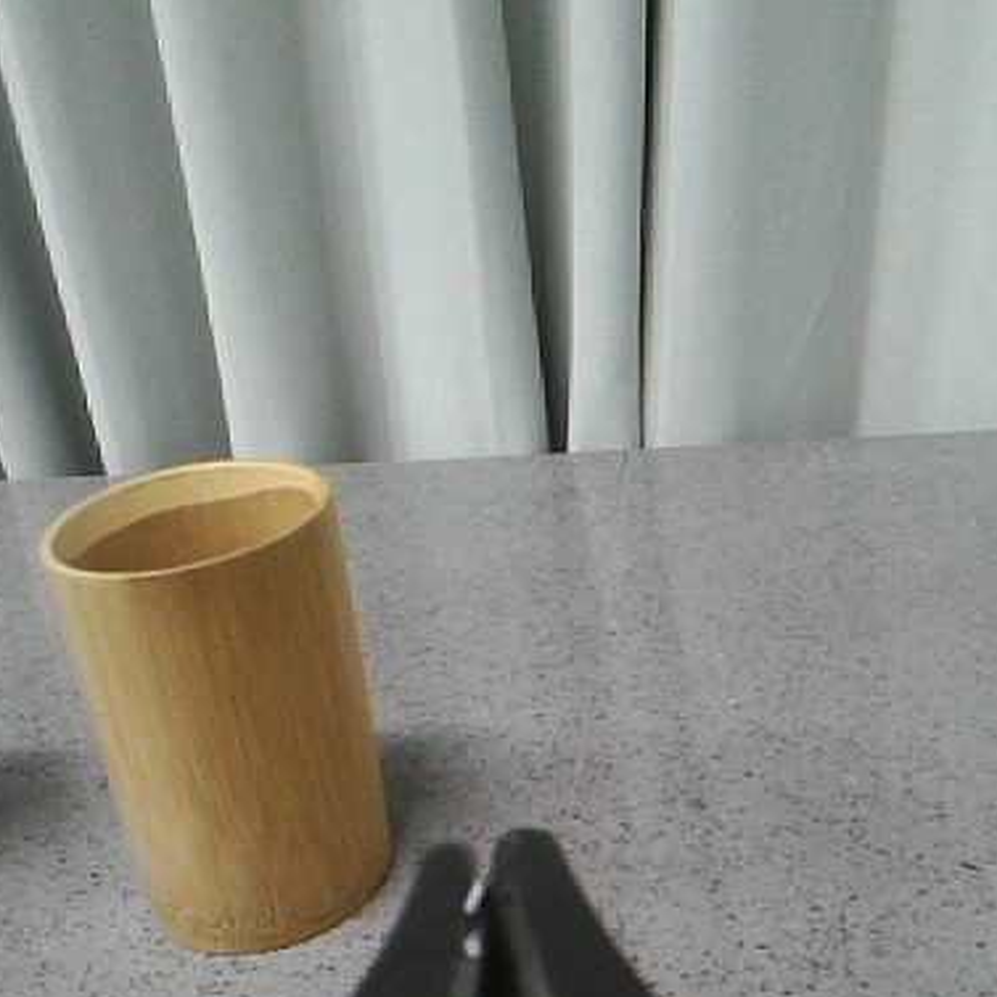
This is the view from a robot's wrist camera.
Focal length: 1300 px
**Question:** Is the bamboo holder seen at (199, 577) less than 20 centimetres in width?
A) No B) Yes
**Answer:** B

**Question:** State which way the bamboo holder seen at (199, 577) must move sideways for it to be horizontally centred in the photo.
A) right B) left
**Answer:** A

